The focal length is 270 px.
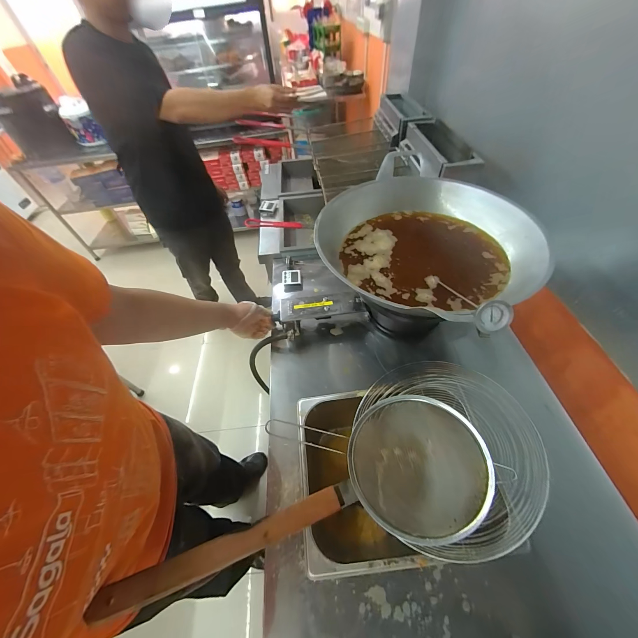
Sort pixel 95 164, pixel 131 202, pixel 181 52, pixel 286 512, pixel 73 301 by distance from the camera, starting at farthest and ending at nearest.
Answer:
pixel 131 202 → pixel 95 164 → pixel 181 52 → pixel 286 512 → pixel 73 301

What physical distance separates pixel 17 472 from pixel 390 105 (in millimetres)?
1631

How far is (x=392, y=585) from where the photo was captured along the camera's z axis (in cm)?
47.3

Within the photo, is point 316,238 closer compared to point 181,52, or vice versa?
point 316,238

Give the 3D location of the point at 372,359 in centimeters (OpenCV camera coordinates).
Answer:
(15.1, 11.6, 76.6)

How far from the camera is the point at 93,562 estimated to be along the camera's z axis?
250 mm

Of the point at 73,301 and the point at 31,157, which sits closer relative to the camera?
the point at 73,301

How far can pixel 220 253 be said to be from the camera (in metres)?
1.526

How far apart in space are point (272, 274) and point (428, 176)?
61.5 cm

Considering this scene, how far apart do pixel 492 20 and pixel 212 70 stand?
5.468 feet

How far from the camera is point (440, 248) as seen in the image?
0.681 m

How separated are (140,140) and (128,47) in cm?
27.1

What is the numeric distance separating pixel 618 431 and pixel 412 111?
141.2cm

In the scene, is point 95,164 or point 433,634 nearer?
point 433,634

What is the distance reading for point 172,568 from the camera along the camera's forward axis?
348mm

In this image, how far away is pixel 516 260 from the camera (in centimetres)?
59.2

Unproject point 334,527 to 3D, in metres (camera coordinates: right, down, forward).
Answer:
(0.031, 0.412, 0.534)

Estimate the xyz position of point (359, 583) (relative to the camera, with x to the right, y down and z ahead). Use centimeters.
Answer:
(7.1, 47.2, 48.0)

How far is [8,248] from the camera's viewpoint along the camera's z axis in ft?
0.705

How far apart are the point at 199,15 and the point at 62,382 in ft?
7.326

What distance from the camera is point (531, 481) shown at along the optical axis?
0.385 meters

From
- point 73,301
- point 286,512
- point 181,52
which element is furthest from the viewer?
point 181,52

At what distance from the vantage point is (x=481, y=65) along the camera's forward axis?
1224mm
